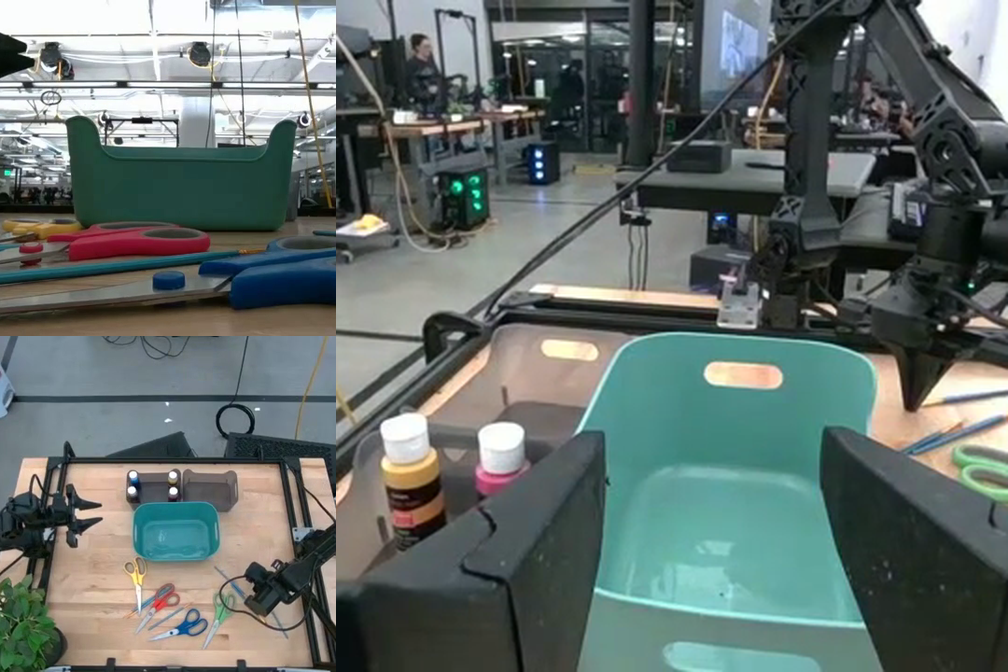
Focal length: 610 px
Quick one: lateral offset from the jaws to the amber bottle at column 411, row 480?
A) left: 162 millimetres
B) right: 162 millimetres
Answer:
A
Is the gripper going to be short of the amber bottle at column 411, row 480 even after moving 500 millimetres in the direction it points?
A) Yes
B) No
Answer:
B
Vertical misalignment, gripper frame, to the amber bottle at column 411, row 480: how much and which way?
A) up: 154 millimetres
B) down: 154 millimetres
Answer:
B
